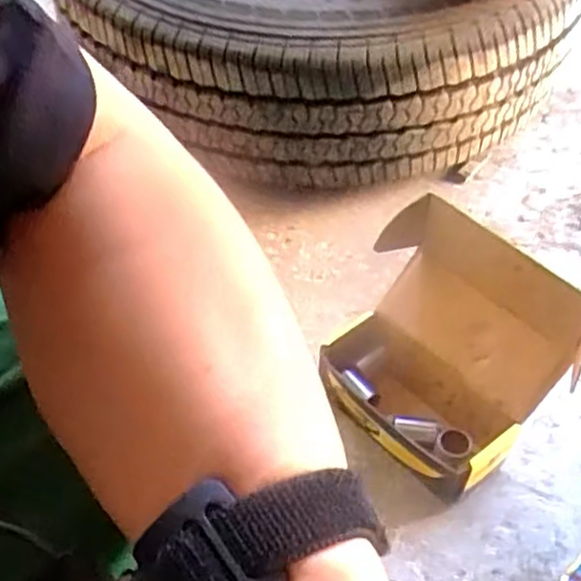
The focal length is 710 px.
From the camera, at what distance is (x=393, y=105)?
757mm

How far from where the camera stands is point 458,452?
1.932 feet

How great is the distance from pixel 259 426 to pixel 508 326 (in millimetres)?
447

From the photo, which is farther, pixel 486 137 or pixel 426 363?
pixel 486 137

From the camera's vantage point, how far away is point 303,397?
0.675ft

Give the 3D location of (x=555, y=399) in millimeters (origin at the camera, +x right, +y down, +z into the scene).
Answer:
(248, 103, 654)

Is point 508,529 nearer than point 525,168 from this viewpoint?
Yes

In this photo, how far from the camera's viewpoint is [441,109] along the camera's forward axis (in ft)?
2.540

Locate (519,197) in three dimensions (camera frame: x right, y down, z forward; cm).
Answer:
(26.6, -10.0, 85.7)

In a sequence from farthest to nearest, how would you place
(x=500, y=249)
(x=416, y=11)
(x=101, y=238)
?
(x=416, y=11)
(x=500, y=249)
(x=101, y=238)

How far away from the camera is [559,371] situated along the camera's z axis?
0.568m

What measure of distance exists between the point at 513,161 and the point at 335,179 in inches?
9.15

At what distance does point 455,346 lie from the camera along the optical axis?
2.069 ft

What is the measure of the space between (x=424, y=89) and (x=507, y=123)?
150 millimetres

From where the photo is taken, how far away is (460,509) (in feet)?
1.929

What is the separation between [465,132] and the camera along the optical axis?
32.11 inches

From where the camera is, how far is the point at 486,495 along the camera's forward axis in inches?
23.55

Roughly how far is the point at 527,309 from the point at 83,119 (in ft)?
1.441

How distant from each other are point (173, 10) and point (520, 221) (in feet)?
1.396

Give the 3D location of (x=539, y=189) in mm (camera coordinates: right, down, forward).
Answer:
(292, -111, 870)

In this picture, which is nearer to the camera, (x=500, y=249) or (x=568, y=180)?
(x=500, y=249)

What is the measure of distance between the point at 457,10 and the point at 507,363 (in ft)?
1.191

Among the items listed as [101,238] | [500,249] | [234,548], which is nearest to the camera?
[234,548]
